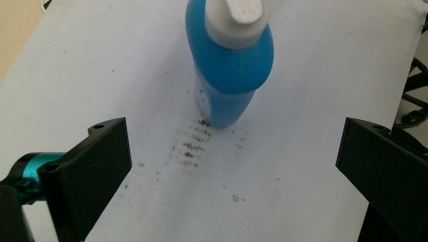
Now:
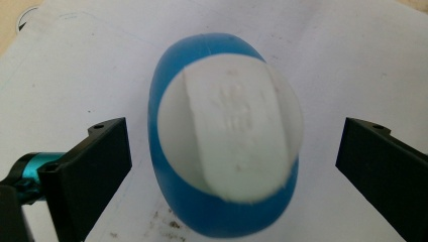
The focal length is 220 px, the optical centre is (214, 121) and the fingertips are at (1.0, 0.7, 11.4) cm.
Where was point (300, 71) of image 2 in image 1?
[282, 33]
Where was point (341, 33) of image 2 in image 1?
[315, 1]
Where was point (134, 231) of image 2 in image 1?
[157, 161]
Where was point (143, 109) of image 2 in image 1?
[157, 67]
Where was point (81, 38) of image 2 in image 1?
[100, 12]
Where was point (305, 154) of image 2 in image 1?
[287, 97]
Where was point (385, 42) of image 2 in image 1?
[350, 8]
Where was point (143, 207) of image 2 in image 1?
[163, 142]
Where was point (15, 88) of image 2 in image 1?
[49, 54]
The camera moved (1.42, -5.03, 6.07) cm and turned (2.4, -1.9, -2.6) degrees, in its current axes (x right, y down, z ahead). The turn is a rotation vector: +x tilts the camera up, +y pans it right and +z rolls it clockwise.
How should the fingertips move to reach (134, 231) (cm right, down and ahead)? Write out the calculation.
In image 1: (157, 161)
Lens distortion: small
Without the rotation = (157, 161) rotated by (-2.4, 1.9, 2.6) degrees = (162, 168)
Disparity in y = 168 - 231 = -63 px
Pixels from centre = 168 - 121 = 47 px
Depth = (focal length * move down - pixels from centre * move ahead) / disparity = (220 * (-5.03) - 47 * 6.07) / (-63) = (-1106.6 - 285.29) / (-63) = -1391.89 / (-63) = 22.1 cm
Right of the camera: about -8.1 cm
Down from the camera: about 11.2 cm
From the fingertips = (right, down, depth) - fingertips = (-8.1, 11.2, 22.1) - (1.0, 0.7, 11.4) = (-9.1, 10.5, 10.7) cm
Is that point where the fingertips would close? no
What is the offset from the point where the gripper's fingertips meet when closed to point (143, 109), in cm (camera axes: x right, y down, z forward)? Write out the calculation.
In image 1: (157, 67)
Lens distortion: small
Without the rotation = (157, 67) rotated by (-2.4, 1.9, 2.6) degrees = (167, 75)
Disparity in y = 75 - 109 = -34 px
Pixels from centre = 75 - 121 = -46 px
Depth = (focal length * move down - pixels from centre * move ahead) / disparity = (220 * (-5.03) - (-46) * 6.07) / (-34) = (-1106.6 - (-279.22)) / (-34) = -827.38 / (-34) = 24.3 cm
Right of the camera = (x - centre x) * depth / focal length = (143 - 214) * 24.3 / 220 = -7.8 cm
Down from the camera = (y - centre y) * depth / focal length = (109 - 121) * 24.3 / 220 = -1.3 cm
From the fingertips = (right, down, depth) - fingertips = (-7.8, -1.3, 24.3) - (1.0, 0.7, 11.4) = (-8.8, -2.0, 12.9) cm
Is that point where the fingertips would close? no
